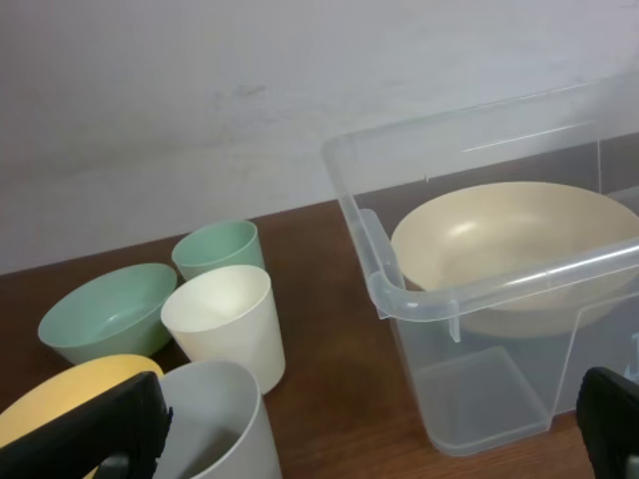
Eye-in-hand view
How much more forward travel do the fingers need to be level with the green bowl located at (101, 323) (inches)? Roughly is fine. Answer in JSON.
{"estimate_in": 11}
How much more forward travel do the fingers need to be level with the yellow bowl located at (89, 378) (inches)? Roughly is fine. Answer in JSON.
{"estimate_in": 7}
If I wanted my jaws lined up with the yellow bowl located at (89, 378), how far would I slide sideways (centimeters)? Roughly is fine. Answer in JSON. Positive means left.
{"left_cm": 21}
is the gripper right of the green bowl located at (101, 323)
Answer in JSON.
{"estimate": true}
